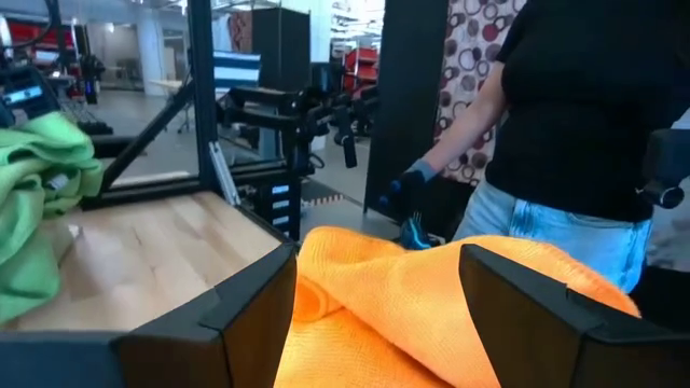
- What's the camera's distance to point <320, 314>?
1. 19.5 cm 2. 32.9 cm 3. 11.6 cm
- 1. 19.5 cm
- Which one is more in the foreground, point <477, 363> or point <504, 301>?
1. point <504, 301> 2. point <477, 363>
- 1. point <504, 301>
- how far apart point <504, 301> and point <320, 314>
1. 50.8 cm 2. 6.7 cm 3. 25.8 cm 4. 13.1 cm
- 4. 13.1 cm
- Who's farther from the camera here, point <318, 24> or point <472, 168>?
1. point <472, 168> 2. point <318, 24>
- 2. point <318, 24>
- What's the depth to point <112, 66>?
1. 394.7 cm 2. 211.9 cm
- 1. 394.7 cm
- Could you estimate how far point <195, 260> is from the camera?
1. 24.6 cm 2. 12.1 cm 3. 102.3 cm 4. 50.2 cm
- 4. 50.2 cm
